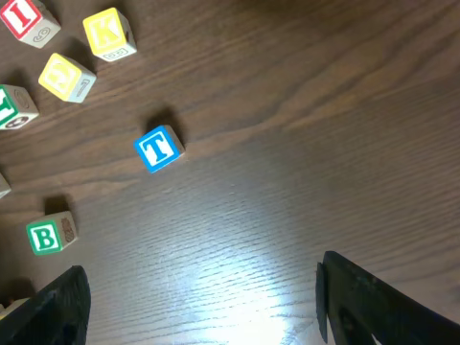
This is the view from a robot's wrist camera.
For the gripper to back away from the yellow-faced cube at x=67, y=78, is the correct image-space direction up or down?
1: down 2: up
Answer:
1
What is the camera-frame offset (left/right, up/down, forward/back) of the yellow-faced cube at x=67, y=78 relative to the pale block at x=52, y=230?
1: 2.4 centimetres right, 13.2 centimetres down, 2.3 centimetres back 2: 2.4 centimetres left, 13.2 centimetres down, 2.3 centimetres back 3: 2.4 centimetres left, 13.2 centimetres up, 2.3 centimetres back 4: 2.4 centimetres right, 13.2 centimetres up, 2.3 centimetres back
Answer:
4
